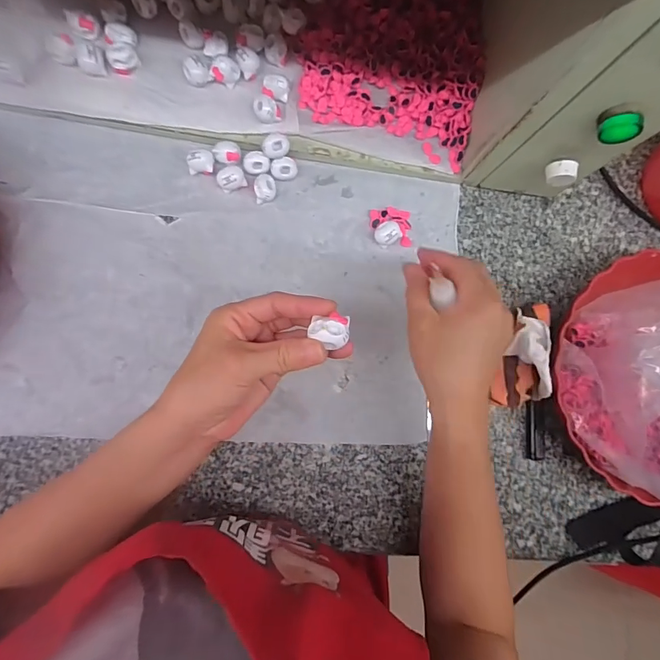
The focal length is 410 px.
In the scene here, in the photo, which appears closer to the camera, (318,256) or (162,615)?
(162,615)

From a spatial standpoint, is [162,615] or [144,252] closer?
[162,615]

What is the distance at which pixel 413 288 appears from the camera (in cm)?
30.5

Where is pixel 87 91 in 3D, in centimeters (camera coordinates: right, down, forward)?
(-22.3, -22.0, 37.5)

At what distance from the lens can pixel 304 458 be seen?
393 mm

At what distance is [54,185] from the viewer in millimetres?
382

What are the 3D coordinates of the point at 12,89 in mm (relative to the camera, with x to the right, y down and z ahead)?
(-289, -218, 371)

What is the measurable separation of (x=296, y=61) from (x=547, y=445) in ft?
1.52

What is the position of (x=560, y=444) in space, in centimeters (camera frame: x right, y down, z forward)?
(24.1, 12.0, 42.6)

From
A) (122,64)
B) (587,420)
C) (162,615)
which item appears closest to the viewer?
(162,615)

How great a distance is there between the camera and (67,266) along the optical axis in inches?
14.87

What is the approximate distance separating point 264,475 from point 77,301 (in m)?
0.24

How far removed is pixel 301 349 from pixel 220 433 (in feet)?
0.27

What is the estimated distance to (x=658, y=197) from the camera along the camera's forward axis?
45.3cm

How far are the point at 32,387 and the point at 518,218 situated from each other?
51.0 cm

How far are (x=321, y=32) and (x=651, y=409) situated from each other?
0.45 metres

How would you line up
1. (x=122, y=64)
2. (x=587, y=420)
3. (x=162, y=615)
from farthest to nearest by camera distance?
(x=587, y=420) → (x=122, y=64) → (x=162, y=615)

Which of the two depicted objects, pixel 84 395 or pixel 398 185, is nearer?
pixel 84 395

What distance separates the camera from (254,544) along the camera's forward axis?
0.28 metres

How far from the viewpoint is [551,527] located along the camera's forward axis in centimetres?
41.9

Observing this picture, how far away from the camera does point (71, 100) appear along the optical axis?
378 millimetres

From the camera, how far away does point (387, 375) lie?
0.41 m

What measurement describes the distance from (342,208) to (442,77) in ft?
0.54
